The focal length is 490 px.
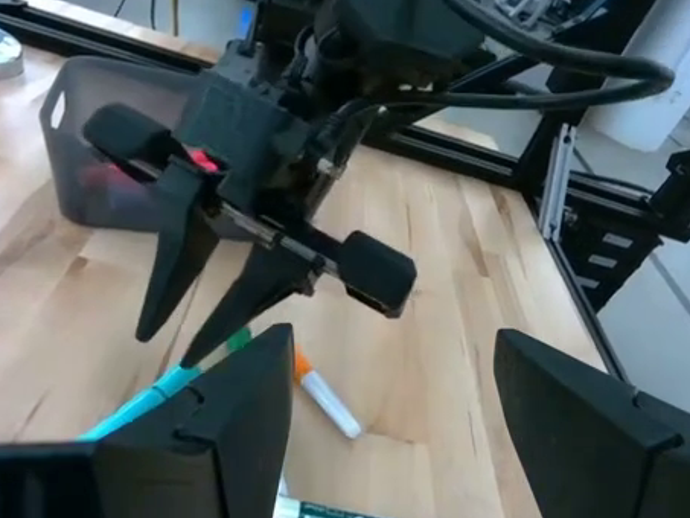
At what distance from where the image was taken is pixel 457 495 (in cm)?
30.0

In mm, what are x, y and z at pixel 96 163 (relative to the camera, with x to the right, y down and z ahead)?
(-174, -67, 348)

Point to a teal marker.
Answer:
[153, 398]

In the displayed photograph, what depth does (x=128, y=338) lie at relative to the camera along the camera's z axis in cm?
31.8

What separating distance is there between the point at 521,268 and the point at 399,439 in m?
0.28

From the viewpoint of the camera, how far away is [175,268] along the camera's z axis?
10.16 inches

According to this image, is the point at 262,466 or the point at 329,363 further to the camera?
the point at 329,363

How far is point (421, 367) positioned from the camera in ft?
1.23

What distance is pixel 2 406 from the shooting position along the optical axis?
0.862ft

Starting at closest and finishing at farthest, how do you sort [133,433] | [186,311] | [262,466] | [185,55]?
1. [133,433]
2. [262,466]
3. [186,311]
4. [185,55]

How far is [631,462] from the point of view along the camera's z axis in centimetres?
6.2

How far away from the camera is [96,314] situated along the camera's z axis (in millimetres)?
325

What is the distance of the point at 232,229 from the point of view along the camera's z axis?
403mm

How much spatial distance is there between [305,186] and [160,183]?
0.242 ft

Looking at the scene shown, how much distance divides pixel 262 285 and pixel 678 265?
3031 millimetres

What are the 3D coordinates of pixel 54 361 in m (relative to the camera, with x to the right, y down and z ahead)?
(-0.171, 0.060, 0.291)

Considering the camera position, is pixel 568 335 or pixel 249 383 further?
pixel 568 335

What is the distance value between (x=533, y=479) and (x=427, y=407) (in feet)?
0.88
